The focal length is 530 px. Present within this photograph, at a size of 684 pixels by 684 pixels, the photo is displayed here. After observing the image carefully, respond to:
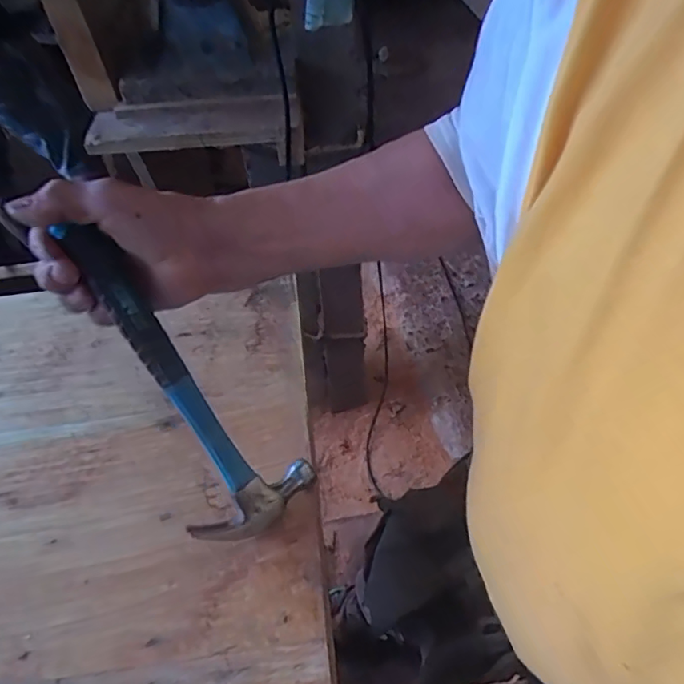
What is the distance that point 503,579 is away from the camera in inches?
12.34

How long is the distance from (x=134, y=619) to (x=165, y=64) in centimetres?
74.6

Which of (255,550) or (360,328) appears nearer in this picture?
(255,550)

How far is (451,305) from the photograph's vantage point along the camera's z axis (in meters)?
1.615

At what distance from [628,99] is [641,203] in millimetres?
35

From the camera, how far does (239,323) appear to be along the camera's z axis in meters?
0.573

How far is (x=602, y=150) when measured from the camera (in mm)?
186

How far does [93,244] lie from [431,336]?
1266mm

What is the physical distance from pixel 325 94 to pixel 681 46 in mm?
723

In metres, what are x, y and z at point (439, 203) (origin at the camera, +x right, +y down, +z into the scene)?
(0.071, -0.101, 0.387)

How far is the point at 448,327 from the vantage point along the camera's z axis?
61.75 inches

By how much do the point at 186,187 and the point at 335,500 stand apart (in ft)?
3.369

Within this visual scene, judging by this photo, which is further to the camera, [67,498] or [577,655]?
[67,498]

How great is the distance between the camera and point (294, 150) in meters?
0.764

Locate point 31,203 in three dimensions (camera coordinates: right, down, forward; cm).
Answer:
(-19.6, -8.8, 33.5)

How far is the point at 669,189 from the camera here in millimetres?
158

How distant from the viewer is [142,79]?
2.529ft

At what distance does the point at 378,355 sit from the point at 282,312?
1.023 meters

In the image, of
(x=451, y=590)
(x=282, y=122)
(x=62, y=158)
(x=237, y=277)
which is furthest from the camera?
(x=62, y=158)

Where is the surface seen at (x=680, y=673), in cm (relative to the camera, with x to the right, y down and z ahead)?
(12.8, 12.6, 20.1)

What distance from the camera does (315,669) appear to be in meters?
0.366

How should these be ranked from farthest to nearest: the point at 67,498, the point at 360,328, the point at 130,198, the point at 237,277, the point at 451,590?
1. the point at 360,328
2. the point at 451,590
3. the point at 67,498
4. the point at 237,277
5. the point at 130,198
